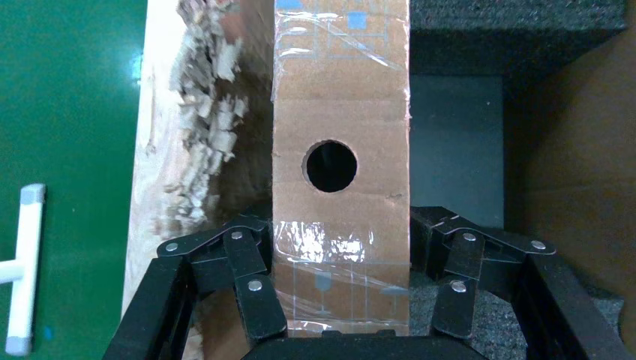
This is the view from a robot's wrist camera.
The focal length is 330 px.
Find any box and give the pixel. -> column 342, row 97
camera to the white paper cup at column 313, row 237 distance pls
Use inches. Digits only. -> Not in the image
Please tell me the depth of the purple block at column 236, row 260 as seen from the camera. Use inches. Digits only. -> Not in this picture
